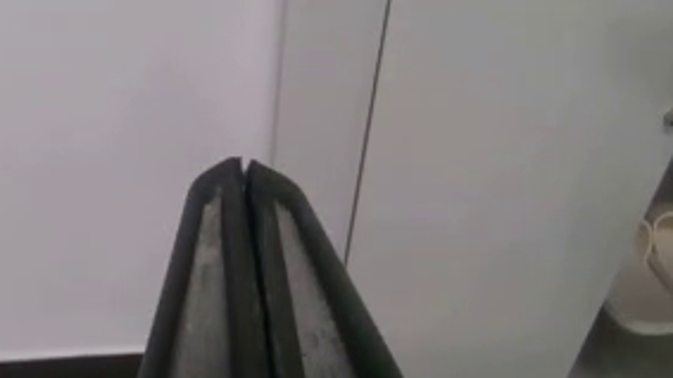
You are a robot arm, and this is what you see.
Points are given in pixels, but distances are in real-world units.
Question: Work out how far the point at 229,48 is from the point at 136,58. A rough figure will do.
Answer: 9 centimeters.

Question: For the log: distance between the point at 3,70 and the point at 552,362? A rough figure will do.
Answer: 59 centimeters.

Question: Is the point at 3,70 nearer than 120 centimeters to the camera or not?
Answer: Yes.

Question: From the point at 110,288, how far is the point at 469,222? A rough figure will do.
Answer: 49 centimeters.

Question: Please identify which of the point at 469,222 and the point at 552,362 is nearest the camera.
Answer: The point at 469,222.

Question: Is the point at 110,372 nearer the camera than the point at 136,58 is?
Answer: No.

